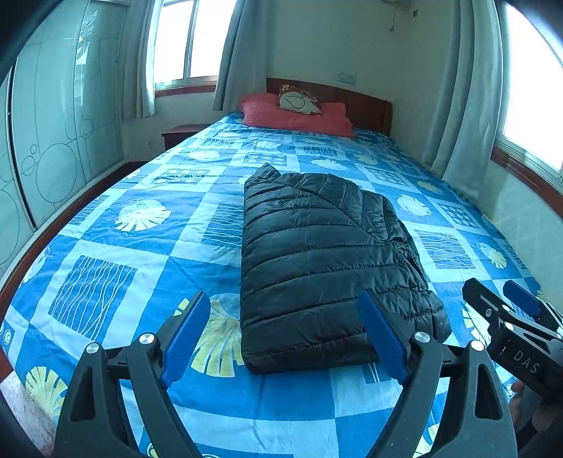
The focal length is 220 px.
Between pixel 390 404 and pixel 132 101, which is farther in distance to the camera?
pixel 132 101

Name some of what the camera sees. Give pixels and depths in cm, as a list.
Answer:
- black quilted puffer jacket (317, 254): 24.2 cm
- nightstand (181, 134): 149.0 cm
- wooden headboard (366, 106): 156.9 cm
- blue patterned bedspread (148, 254): 31.4 cm

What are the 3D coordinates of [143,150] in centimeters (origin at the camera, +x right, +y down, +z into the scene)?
(-151.5, -91.2, 184.9)

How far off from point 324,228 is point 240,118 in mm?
1536

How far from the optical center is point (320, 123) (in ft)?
4.450

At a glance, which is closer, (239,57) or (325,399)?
(325,399)

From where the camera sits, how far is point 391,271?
218mm

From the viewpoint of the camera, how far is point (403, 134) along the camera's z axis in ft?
4.638

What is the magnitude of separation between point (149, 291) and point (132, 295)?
0.095 feet

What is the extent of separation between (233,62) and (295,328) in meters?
1.909

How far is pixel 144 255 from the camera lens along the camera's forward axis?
31.1 centimetres

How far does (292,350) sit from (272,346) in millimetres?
19

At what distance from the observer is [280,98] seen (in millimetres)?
1338

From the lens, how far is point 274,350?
0.176 metres

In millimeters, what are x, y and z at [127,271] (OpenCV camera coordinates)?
(-250, 59, 277)

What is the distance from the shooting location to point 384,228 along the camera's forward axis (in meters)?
0.304

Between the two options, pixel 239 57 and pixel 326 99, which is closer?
pixel 239 57

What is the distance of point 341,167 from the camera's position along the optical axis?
2.565ft
